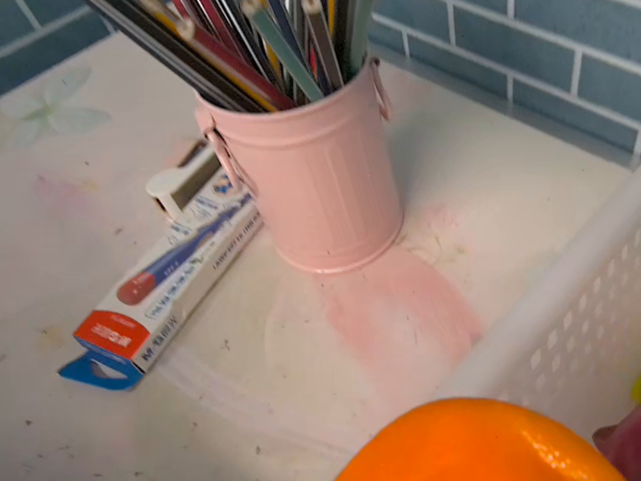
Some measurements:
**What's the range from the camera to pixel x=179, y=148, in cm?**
About 47.9 centimetres.

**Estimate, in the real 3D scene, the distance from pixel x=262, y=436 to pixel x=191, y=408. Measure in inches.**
About 1.9 inches.

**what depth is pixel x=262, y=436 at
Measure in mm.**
About 290 millimetres.

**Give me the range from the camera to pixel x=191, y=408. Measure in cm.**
About 31.6 centimetres.

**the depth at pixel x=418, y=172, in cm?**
About 39.0 centimetres.

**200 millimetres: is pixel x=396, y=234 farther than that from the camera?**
Yep.

